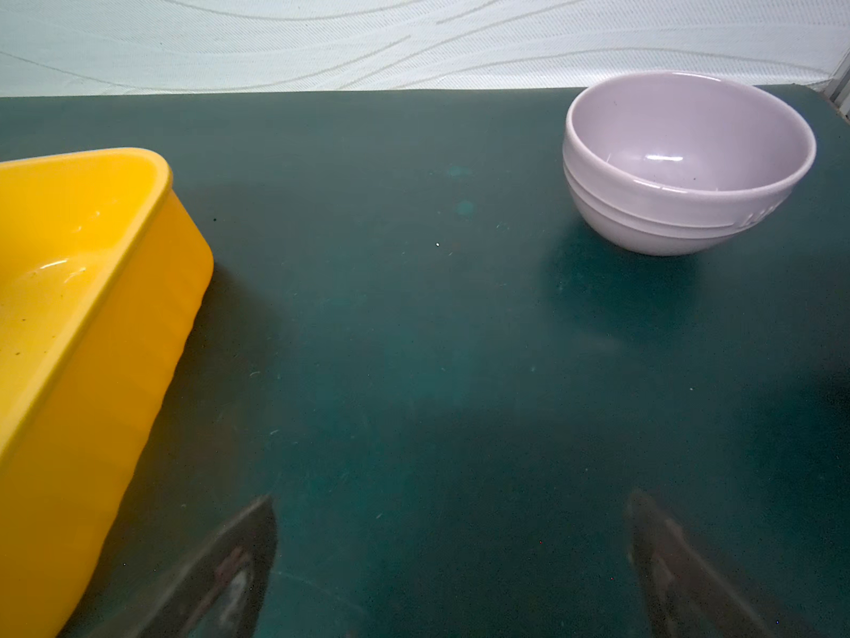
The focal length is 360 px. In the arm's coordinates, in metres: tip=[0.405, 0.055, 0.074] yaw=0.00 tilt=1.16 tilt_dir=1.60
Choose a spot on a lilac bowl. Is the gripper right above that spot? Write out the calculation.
Lilac bowl: pixel (687, 161)
Where the gripper would land: (451, 558)
Error right in the image: about 0.159 m
Error up in the image: about 0.205 m
Image right, in the arm's axes = (cos(yaw), sin(yaw)) = (cos(0.00), sin(0.00)) = (1.000, 0.000)
Image up, in the arm's axes = (-sin(yaw), cos(yaw)) = (0.000, 1.000)
Move = error right * image right + error up * image up = 0.159 * (1.000, 0.000) + 0.205 * (0.000, 1.000) = (0.159, 0.205) m
Target = tip + move = (0.405, 0.055) + (0.159, 0.205) = (0.564, 0.260) m
Distance to move = sqrt(0.159^2 + 0.205^2) = 0.259 m
Lined up (within 0.02 m)? 0.259 >= 0.02, so no
